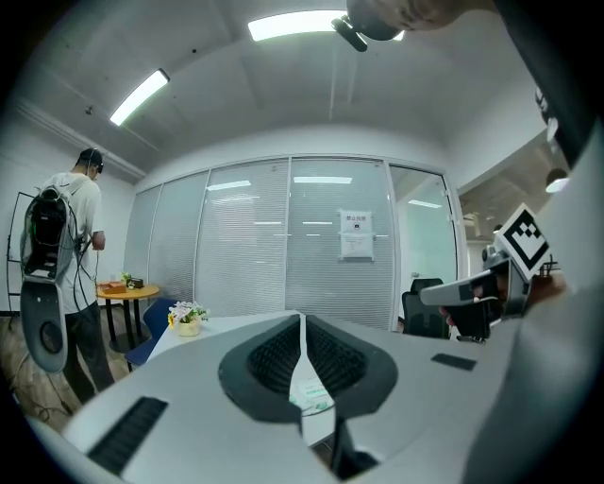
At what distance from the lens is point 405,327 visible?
1058 millimetres

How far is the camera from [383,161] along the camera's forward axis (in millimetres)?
1402

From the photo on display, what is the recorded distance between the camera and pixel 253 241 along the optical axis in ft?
4.782

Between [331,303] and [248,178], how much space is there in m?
1.676

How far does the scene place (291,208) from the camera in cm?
145.0

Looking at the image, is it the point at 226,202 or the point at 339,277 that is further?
the point at 226,202

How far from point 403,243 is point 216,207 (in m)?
2.216

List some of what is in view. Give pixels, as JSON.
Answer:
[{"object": "pack", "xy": [310, 391]}, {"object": "backpack", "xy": [57, 275]}, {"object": "round side table", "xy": [127, 294]}]

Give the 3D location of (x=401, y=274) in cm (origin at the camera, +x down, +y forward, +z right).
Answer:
(32.6, 130.3, 106.1)

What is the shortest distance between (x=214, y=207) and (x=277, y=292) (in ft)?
4.180

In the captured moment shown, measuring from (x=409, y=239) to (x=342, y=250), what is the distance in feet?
2.682

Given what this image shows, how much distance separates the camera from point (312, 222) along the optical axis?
1.407m

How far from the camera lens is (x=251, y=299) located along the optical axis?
1.381 metres

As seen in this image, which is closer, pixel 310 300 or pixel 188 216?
pixel 310 300

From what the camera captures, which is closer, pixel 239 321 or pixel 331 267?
pixel 239 321

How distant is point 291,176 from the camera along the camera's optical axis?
1.501 meters

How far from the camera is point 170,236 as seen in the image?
1.633 metres

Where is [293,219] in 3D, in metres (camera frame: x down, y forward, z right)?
(-0.243, 1.431, -0.079)
